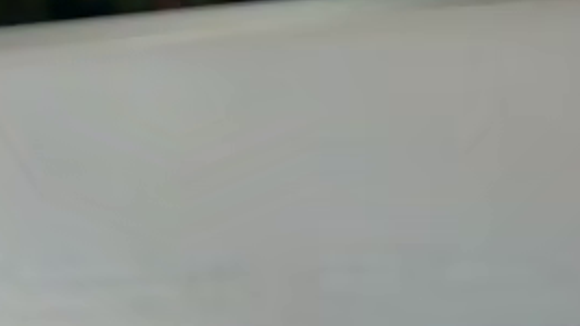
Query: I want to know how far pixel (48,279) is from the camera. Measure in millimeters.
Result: around 667 millimeters
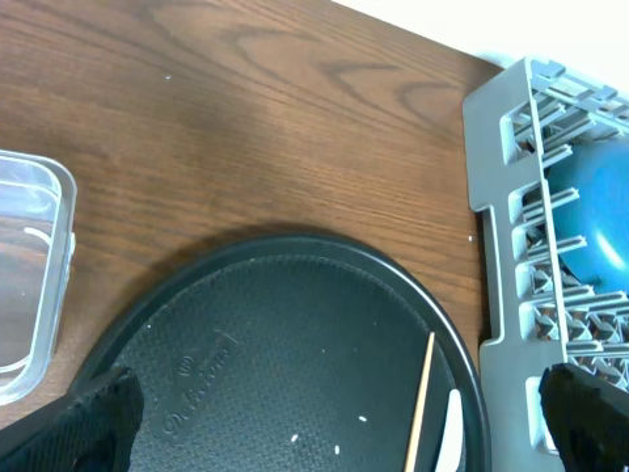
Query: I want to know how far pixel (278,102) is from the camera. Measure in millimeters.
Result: around 437 millimeters
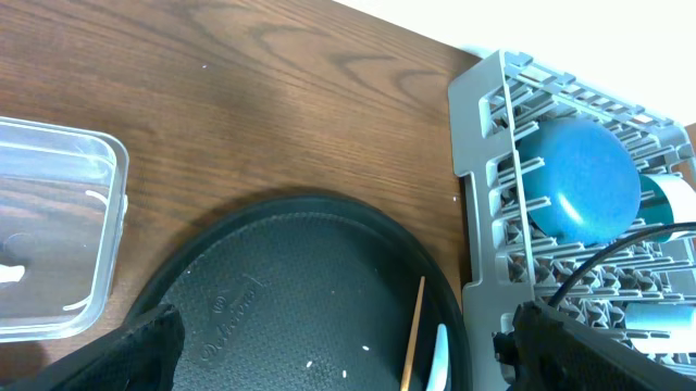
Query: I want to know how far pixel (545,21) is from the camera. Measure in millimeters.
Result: around 534 millimeters
